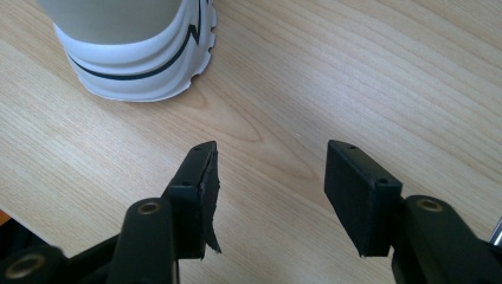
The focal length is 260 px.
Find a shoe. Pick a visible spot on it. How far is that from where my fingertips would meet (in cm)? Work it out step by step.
Where the fingertips would meet: at (270, 156), depth ≈ 11.2 cm
Shoe: at (136, 63), depth ≈ 12.0 cm
Ahead = object depth - fingertip depth = 12.0 - 11.2 = 0.8 cm
Right of the fingertips ≈ -6.2 cm
Down from the fingertips ≈ -4.3 cm
Straight-line distance = √(ahead² + right² + down²) = √(0.8² + (-6.2)² + (-4.3)²) = 7.6 cm
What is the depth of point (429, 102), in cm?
15.6
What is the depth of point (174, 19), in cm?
12.1
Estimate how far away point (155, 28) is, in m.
0.115
